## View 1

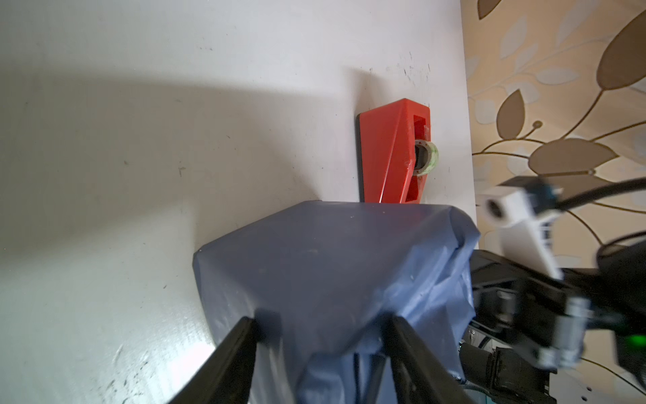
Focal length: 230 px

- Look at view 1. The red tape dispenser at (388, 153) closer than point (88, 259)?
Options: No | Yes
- No
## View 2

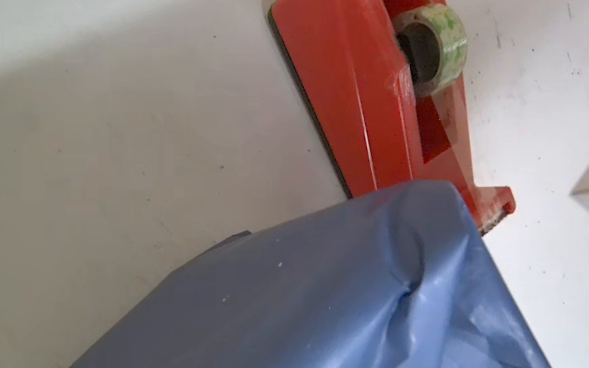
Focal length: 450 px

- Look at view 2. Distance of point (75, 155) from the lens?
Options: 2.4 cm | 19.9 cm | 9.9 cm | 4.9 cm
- 19.9 cm
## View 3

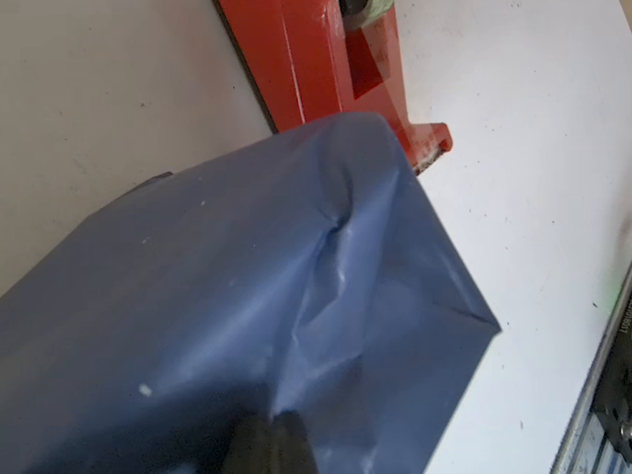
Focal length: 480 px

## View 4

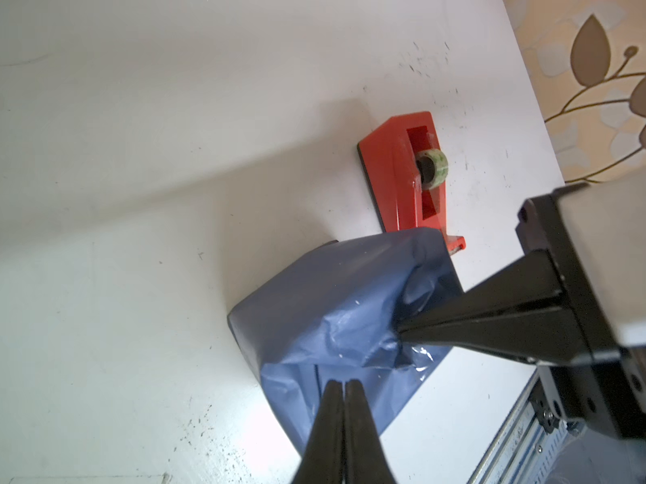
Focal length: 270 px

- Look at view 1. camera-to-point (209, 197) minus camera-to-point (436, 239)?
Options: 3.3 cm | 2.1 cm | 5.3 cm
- 5.3 cm
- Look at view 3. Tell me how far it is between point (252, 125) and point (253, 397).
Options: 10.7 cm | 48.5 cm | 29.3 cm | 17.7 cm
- 17.7 cm
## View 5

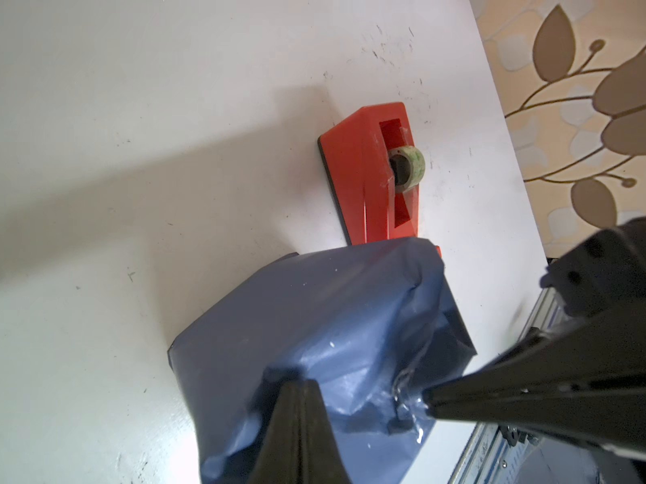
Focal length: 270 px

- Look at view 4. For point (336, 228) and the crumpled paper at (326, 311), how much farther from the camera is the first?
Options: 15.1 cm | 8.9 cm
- 15.1 cm
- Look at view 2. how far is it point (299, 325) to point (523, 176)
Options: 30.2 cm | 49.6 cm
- 30.2 cm
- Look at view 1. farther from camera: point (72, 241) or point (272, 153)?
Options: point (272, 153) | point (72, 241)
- point (272, 153)
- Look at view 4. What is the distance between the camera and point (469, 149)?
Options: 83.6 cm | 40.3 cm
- 40.3 cm
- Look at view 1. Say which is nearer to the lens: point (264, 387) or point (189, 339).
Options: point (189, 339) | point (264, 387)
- point (264, 387)
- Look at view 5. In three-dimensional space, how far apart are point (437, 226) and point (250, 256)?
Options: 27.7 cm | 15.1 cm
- 27.7 cm
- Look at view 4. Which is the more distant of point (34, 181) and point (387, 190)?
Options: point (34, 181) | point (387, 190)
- point (387, 190)
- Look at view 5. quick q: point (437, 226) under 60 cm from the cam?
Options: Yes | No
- Yes
